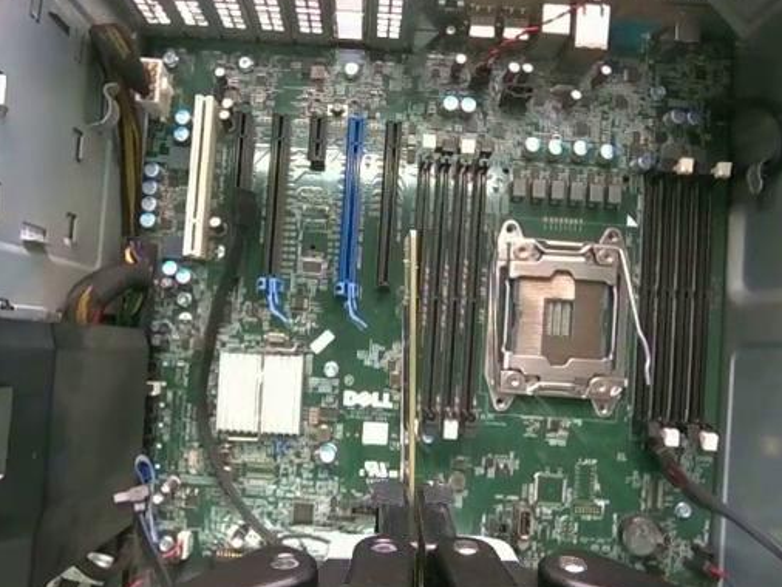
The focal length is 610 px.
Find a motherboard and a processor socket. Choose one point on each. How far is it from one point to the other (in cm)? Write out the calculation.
Motherboard: at (476, 298), depth: about 33.0 cm
Processor socket: at (558, 303), depth: about 32.9 cm
Difference in the image plane: about 4.5 cm
Depth difference = 33.0 - 32.9 = 0.1 cm
Total distance = sqrt(difference in the image plane^2 + depth difference^2) = sqrt(4.5^2 + 0.1^2) = 4.5 cm
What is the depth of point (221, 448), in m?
0.327
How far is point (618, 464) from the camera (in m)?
0.329
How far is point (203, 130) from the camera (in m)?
0.323
